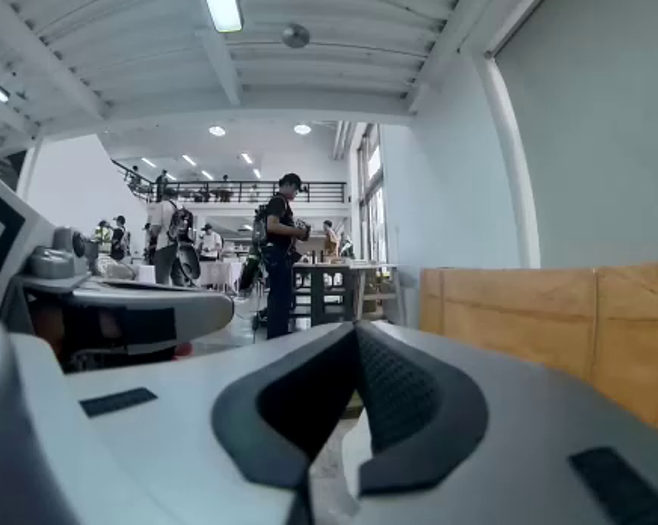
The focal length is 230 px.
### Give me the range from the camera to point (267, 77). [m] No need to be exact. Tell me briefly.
It's 1.7 m away.

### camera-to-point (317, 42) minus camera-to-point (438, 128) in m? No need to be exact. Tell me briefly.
Looks like -0.3 m.

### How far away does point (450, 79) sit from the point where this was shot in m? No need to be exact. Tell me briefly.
Around 1.3 m.

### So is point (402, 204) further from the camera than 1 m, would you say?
yes

